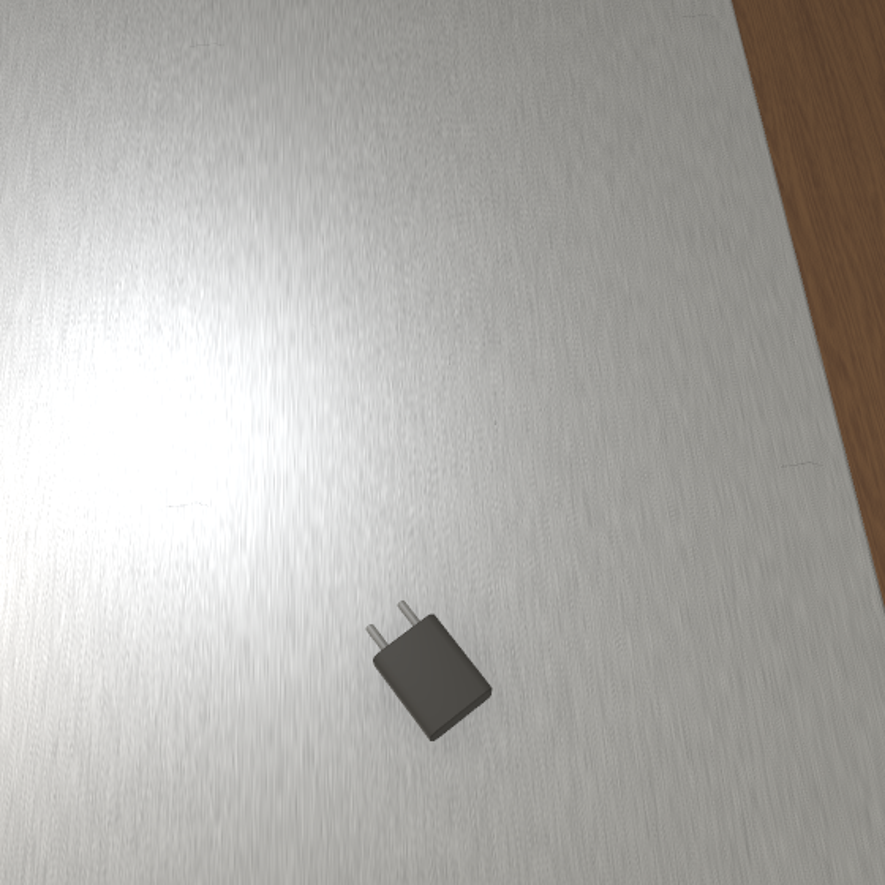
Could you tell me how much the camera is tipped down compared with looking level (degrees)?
65 degrees
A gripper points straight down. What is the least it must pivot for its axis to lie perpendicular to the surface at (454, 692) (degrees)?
0 degrees
